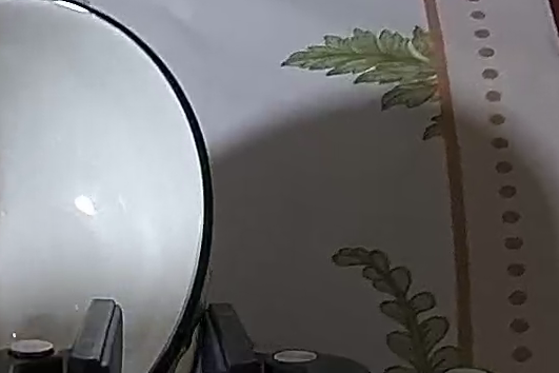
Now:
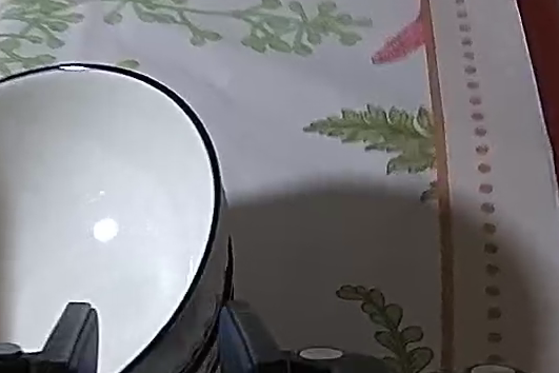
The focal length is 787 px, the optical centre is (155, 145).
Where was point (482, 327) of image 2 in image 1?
[502, 287]
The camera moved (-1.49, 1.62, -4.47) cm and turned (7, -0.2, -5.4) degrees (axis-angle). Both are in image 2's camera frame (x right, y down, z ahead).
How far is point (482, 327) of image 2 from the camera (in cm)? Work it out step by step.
In image 1: (502, 287)
Lens distortion: too large to triangulate
Estimated depth: about 27.5 cm
